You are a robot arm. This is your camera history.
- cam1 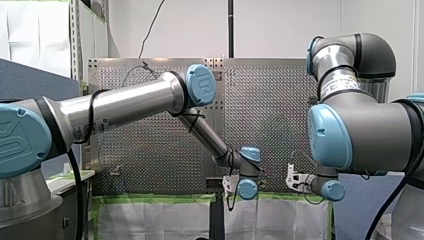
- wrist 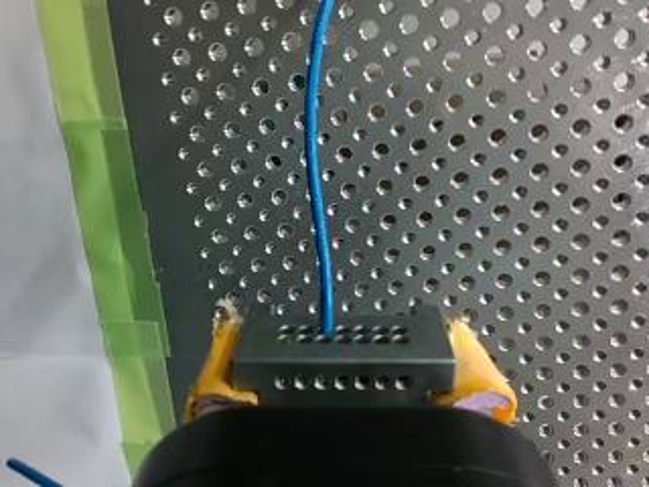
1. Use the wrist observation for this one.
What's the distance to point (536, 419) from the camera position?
About 0.367 meters
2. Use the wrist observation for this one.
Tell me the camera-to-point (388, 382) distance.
About 0.109 meters
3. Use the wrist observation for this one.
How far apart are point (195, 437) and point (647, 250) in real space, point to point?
About 0.308 meters
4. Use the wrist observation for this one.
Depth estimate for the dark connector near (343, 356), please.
About 0.108 meters
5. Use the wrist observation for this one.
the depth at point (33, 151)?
About 0.364 meters
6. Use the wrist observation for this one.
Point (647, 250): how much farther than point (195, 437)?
About 0.242 meters
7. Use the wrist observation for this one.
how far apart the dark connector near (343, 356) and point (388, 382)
About 0.009 meters
